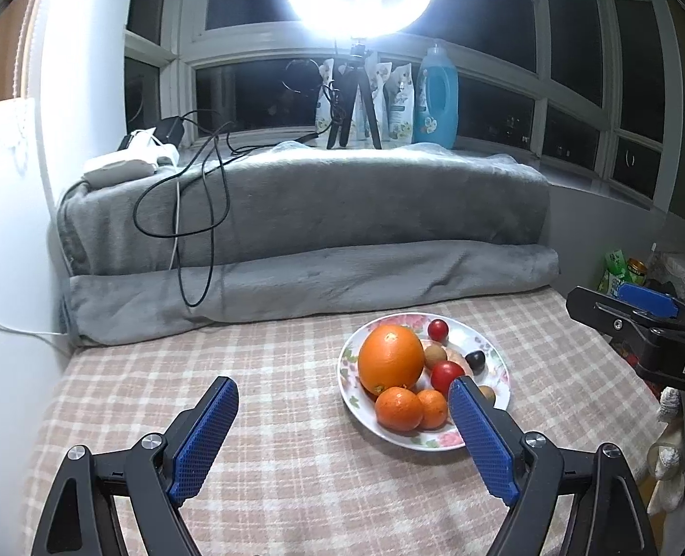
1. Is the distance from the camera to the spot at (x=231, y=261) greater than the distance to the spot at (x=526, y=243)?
No
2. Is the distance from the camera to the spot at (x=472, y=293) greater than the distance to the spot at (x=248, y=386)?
Yes
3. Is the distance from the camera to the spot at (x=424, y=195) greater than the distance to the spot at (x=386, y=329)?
Yes
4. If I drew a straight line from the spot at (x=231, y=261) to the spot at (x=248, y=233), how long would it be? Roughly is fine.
5 cm
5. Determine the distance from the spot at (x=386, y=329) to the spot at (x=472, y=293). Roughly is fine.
22 cm
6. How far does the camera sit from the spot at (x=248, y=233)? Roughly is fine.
38 cm
